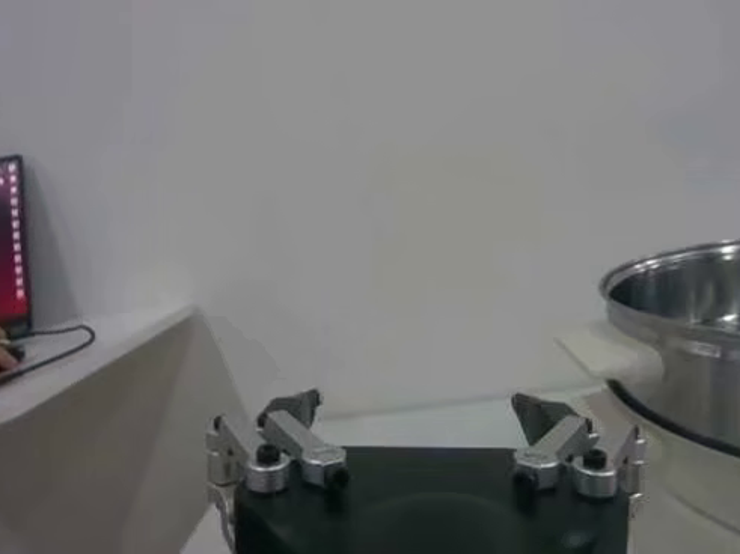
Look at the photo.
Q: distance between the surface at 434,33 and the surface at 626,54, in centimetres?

approx 24.3 cm

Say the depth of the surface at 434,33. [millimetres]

About 638 mm.

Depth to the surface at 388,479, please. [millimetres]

Roughly 152 mm.

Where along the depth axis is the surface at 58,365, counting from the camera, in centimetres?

50.5 cm.

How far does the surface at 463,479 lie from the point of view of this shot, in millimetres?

Roughly 151 mm.

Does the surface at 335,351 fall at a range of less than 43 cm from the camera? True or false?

false

